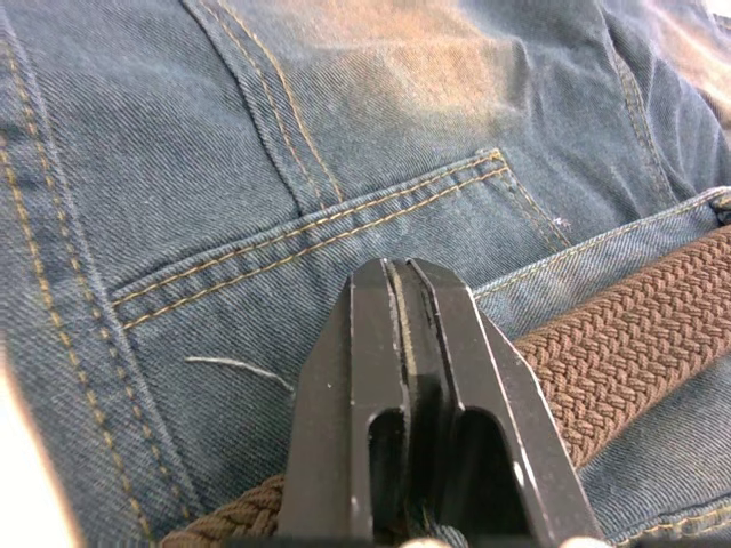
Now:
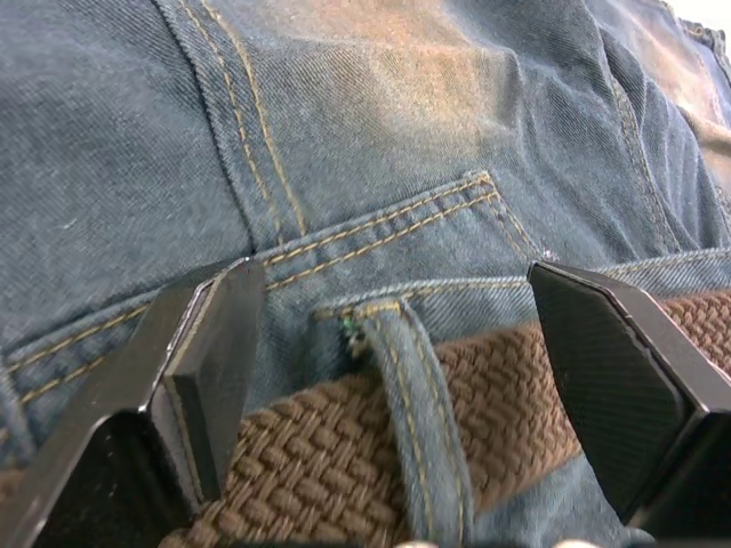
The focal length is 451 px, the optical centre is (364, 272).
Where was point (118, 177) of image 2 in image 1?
[184, 163]
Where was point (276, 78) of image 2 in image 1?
[305, 81]
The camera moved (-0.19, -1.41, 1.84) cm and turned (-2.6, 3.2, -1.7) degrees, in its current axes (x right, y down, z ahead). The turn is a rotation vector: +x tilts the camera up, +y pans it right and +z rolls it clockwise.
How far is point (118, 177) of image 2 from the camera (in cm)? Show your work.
In image 1: (184, 163)
Lens distortion: small
With the camera's turn undone = (184, 163) rotated by (2.6, -3.2, 1.7) degrees = (155, 132)
Parallax in y = 132 − 177 = -45 px
Pixels from centre = 132 − 272 = -140 px
Depth = (focal length × move down − pixels from centre × move ahead) / parallax = (451 × (-1.41) − (-140) × 1.84) / (-45) = (-635.91 − (-257.6)) / (-45) = -378.31 / (-45) = 8.4 cm
